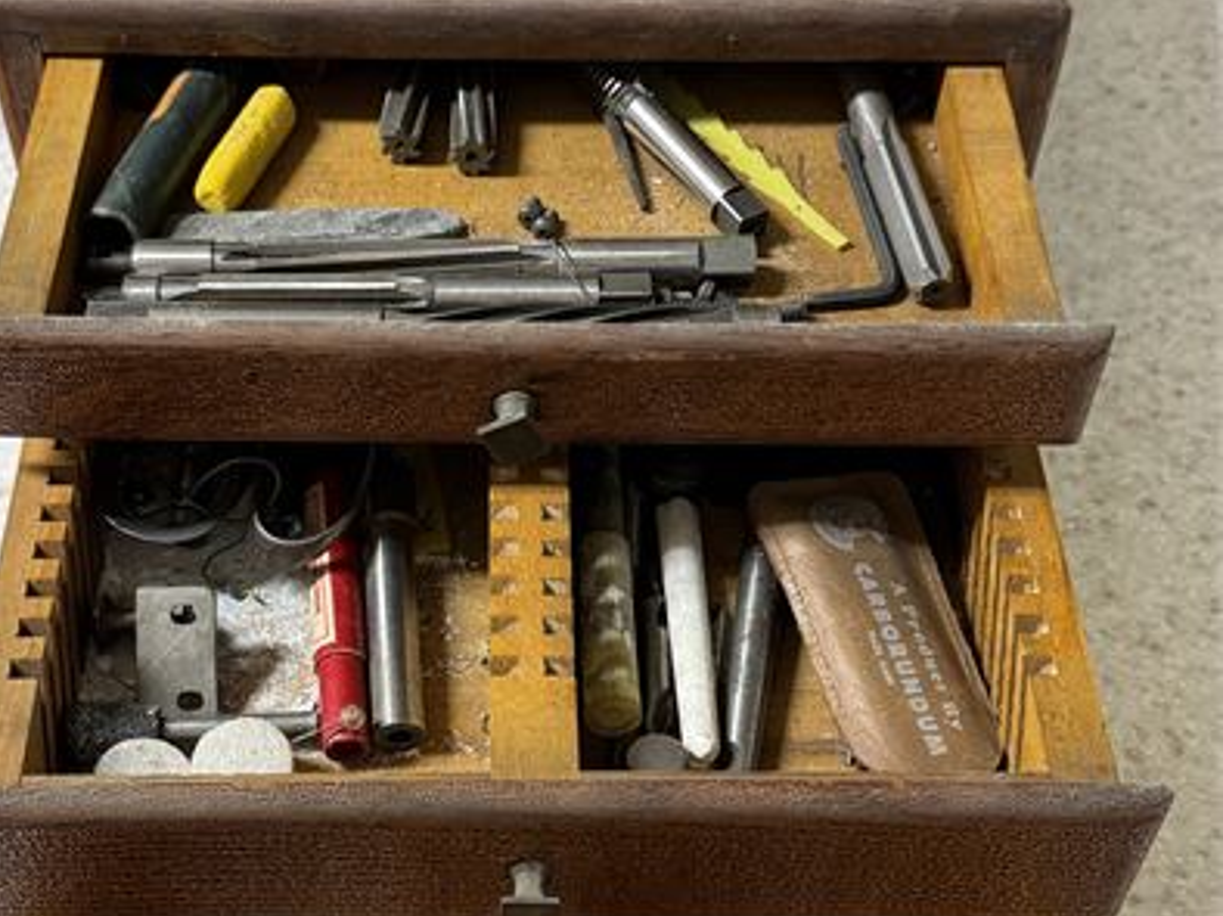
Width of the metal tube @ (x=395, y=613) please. 11 millimetres
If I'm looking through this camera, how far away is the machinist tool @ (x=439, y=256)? 809 millimetres
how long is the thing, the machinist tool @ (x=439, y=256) 155 millimetres
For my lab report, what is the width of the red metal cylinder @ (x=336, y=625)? 12 millimetres
